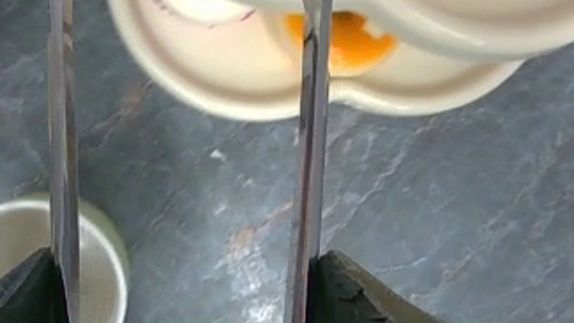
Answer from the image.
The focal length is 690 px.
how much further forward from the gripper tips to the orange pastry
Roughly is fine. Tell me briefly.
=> Approx. 0.20 m.
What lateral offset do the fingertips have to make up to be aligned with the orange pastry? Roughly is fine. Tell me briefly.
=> Roughly 0.09 m right.
